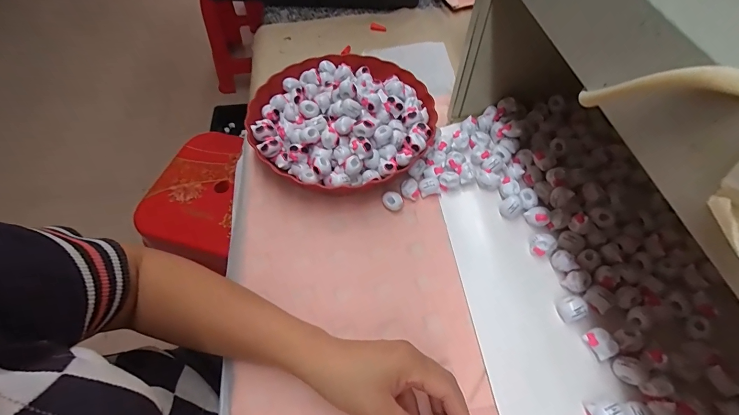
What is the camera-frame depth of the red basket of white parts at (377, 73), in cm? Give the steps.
Edge pixels: (244, 121), (437, 121)
Real size parallel to the image plane ≈ 26.3 cm
Apparent size = 437 - 244 = 193 px
Focal length ≈ 350 px
Depth = focal length × real size / apparent size = 350 × 26.3 / 193 = 47.7 cm
